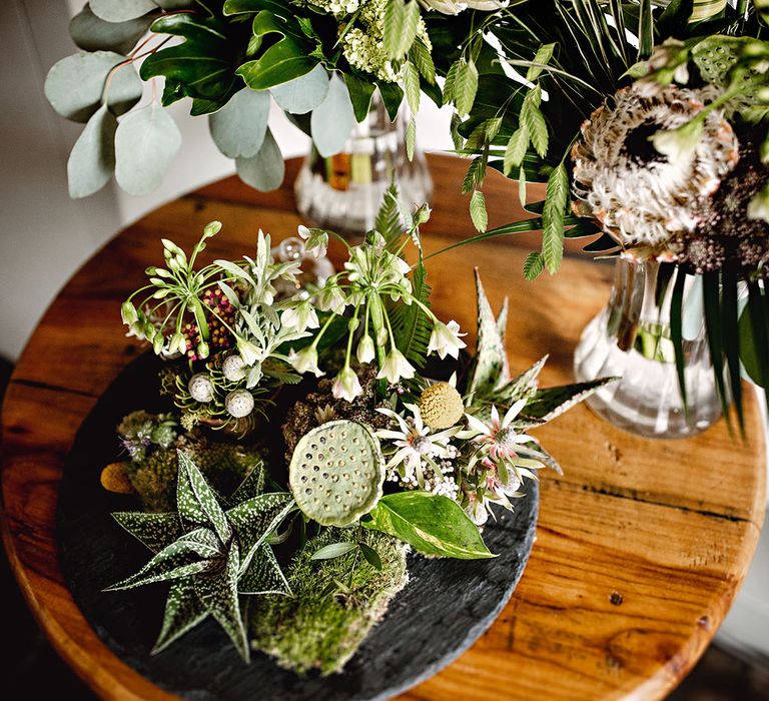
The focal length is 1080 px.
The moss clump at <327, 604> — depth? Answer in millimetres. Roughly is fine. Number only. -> 787
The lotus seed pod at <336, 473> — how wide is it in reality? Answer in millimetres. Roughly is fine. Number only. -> 76
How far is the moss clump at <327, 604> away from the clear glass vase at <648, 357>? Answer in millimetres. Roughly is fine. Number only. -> 344
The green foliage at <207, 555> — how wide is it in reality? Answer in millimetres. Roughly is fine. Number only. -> 140
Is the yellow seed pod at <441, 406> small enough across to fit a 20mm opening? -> nope
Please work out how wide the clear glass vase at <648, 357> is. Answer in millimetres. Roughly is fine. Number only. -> 114
